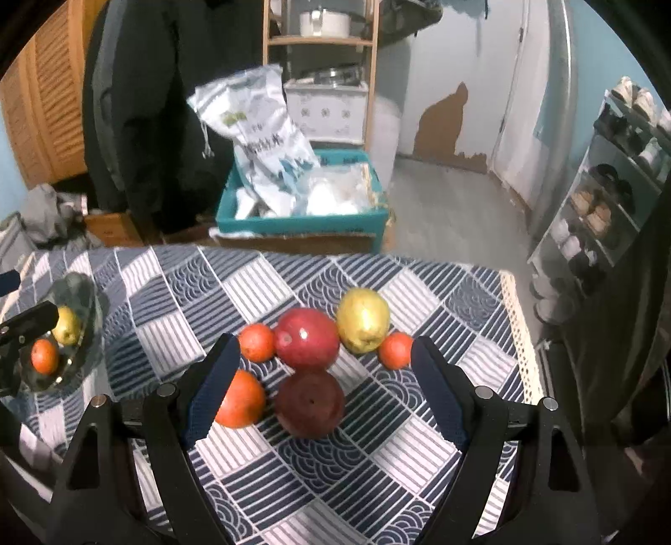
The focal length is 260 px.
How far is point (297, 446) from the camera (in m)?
0.233
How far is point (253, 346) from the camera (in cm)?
27.0
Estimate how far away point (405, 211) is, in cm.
110.6
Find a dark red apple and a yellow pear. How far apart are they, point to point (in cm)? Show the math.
Dark red apple: at (310, 405), depth: about 21.6 cm
Yellow pear: at (363, 321), depth: about 26.6 cm
Offset across the image: about 8.9 cm
Depth offset = 26.6 - 21.6 = 5.0 cm
Total distance = sqrt(offset across the image^2 + depth offset^2) = sqrt(8.9^2 + 5.0^2) = 10.2 cm
